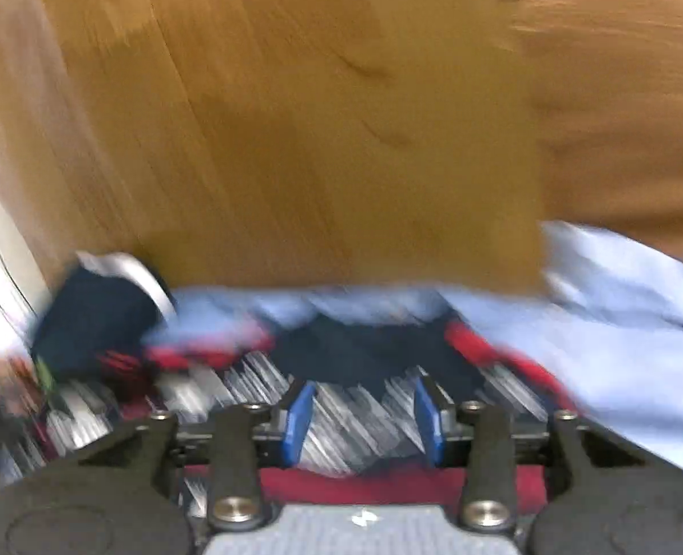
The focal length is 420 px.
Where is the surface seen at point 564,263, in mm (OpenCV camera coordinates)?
(137, -9, 237)

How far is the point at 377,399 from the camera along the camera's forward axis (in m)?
0.260

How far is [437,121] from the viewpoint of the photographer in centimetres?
21.9

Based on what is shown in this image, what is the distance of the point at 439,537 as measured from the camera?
5.3 cm

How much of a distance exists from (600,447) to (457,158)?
0.187 m

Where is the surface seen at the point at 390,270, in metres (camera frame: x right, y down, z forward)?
(0.033, -0.004, 0.285)

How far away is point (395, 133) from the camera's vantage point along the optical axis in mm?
231

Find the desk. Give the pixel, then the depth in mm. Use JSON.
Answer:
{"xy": [255, 119], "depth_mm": 251}

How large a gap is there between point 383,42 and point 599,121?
4.88 inches

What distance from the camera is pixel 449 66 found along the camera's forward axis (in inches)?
7.86

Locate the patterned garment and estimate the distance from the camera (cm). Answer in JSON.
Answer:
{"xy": [348, 411], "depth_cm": 26.1}

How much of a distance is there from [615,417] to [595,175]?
0.133 meters

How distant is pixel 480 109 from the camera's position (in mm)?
207

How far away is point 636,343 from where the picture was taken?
202 millimetres

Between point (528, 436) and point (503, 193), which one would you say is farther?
point (503, 193)

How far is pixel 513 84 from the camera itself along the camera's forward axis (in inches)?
7.62

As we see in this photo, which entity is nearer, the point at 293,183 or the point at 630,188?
the point at 630,188

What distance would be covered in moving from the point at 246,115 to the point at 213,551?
0.250 meters

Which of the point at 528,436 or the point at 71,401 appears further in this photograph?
the point at 71,401

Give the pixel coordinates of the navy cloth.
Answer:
[91,319]
